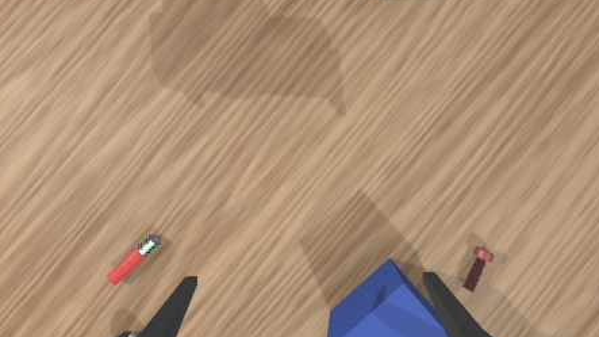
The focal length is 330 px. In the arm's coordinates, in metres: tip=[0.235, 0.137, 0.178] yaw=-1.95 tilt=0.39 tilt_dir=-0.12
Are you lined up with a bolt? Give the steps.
Bolt: pixel (477, 268)
Going straight down, the gripper lands at: (325, 234)
Error right in the image ≈ 0.105 m
Error up in the image ≈ -0.022 m
Image right, in the arm's axes = (cos(yaw), sin(yaw)) = (cos(-1.95), sin(-1.95)) = (-0.370, -0.929)
Image up, in the arm's axes = (-sin(yaw), cos(yaw)) = (0.929, -0.370)
Move = error right × image right + error up × image up = 0.105 × (-0.370, -0.929) + (-0.022) × (0.929, -0.370) = (-0.059, -0.089) m
New position = tip + move = (0.235, 0.137) + (-0.059, -0.089) = (0.176, 0.048) m
Length of the move = √((-0.059)² + (-0.089)²) = 0.107 m
Lined up (within 0.02 m)? 0.107 ≥ 0.02, so no
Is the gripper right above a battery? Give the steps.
Battery: pixel (133, 259)
Going straight down, the gripper lands at: (325, 234)
Error right in the image ≈ -0.142 m
Error up in the image ≈ -0.016 m
Image right, in the arm's axes = (cos(yaw), sin(yaw)) = (cos(-1.95), sin(-1.95)) = (-0.370, -0.929)
Image up, in the arm's axes = (-sin(yaw), cos(yaw)) = (0.929, -0.370)
Move = error right × image right + error up × image up = -0.142 × (-0.370, -0.929) + (-0.016) × (0.929, -0.370) = (0.038, 0.138) m
New position = tip + move = (0.235, 0.137) + (0.038, 0.138) = (0.273, 0.275) m
Length of the move = √(0.038² + 0.138²) = 0.143 m
Lined up (within 0.02 m)? 0.143 ≥ 0.02, so no
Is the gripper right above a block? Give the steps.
Block: pixel (390, 333)
Going straight down, the gripper lands at: (325, 234)
Error right in the image ≈ 0.038 m
Error up in the image ≈ -0.043 m
Image right, in the arm's axes = (cos(yaw), sin(yaw)) = (cos(-1.95), sin(-1.95)) = (-0.370, -0.929)
Image up, in the arm's axes = (-sin(yaw), cos(yaw)) = (0.929, -0.370)
Move = error right × image right + error up × image up = 0.038 × (-0.370, -0.929) + (-0.043) × (0.929, -0.370) = (-0.054, -0.019) m
New position = tip + move = (0.235, 0.137) + (-0.054, -0.019) = (0.181, 0.118) m
Length of the move = √((-0.054)² + (-0.019)²) = 0.057 m
Lined up (within 0.02 m)? 0.057 ≥ 0.02, so no
